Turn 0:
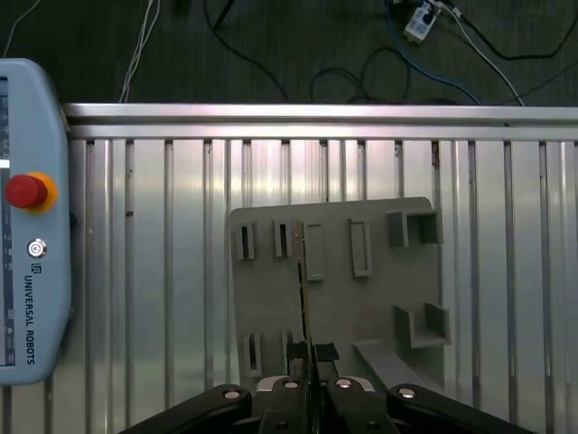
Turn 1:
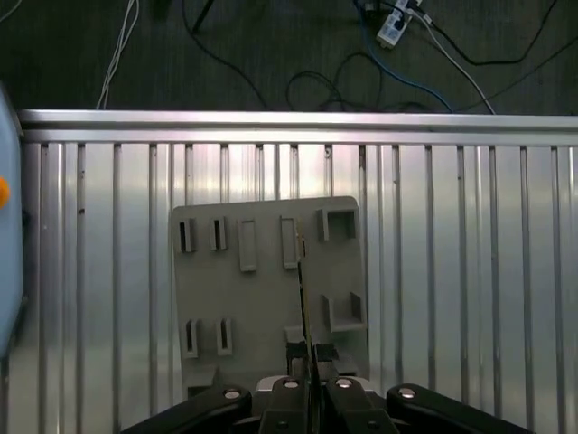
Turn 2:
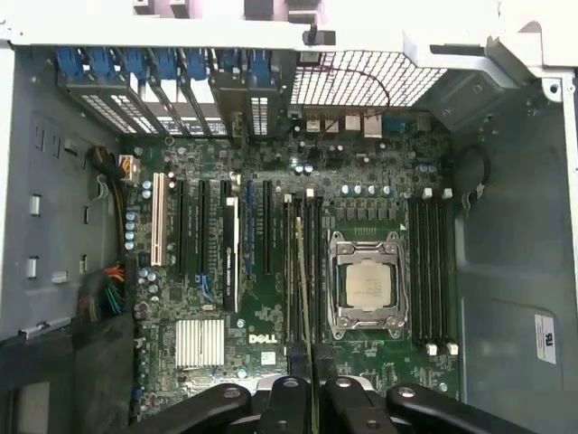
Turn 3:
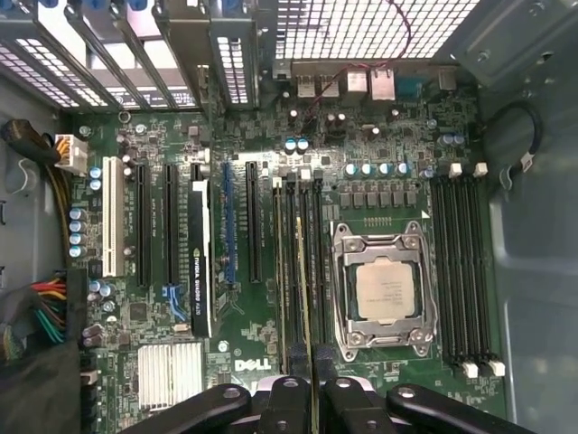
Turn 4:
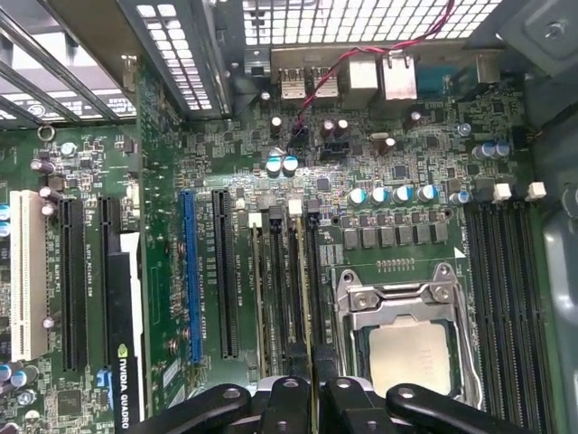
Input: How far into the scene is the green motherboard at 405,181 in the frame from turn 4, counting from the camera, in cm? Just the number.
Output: 20.8
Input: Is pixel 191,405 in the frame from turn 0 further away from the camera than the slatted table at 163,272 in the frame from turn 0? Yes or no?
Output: No
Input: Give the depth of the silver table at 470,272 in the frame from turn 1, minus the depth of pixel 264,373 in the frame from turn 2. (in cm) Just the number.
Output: 8.3
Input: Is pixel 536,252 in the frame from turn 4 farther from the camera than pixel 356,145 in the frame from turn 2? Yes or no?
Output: No
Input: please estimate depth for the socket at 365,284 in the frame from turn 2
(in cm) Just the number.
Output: 34.0
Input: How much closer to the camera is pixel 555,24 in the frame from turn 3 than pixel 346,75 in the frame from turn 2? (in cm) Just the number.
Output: 9.0
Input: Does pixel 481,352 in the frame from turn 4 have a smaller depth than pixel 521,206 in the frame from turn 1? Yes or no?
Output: Yes
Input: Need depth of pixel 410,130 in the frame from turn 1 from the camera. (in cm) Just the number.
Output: 42.5
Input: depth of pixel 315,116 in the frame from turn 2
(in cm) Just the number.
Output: 33.7
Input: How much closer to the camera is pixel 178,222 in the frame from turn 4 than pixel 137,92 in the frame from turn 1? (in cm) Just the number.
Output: 104.8
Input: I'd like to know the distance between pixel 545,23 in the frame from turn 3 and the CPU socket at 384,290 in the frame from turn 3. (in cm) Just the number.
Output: 18.3
